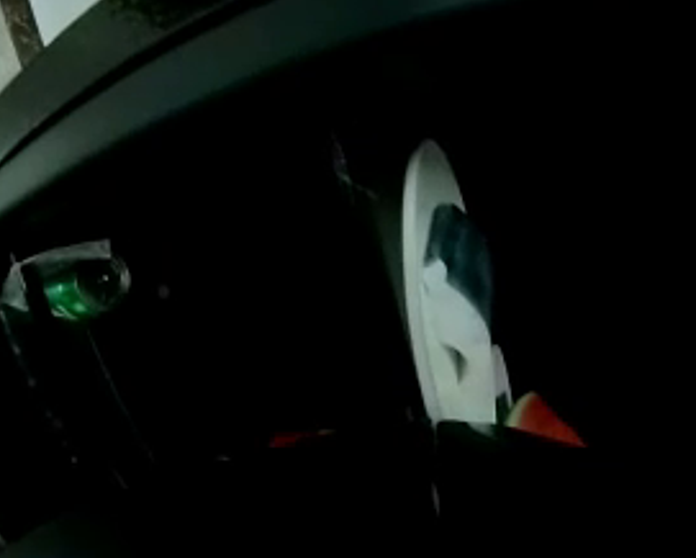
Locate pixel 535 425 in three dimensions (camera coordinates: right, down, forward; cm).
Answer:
(12.6, 10.6, 24.4)

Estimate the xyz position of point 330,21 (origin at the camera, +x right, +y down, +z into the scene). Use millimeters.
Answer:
(-4, -39, 52)

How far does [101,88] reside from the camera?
7.2 centimetres

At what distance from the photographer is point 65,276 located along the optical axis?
302 millimetres

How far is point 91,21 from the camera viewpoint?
0.068 metres

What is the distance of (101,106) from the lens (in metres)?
0.074

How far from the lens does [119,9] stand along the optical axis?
0.213 feet

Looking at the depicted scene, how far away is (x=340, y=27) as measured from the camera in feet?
0.170

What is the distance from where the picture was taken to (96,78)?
0.236 feet

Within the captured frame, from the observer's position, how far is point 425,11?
47 mm

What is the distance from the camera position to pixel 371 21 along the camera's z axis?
5.0cm
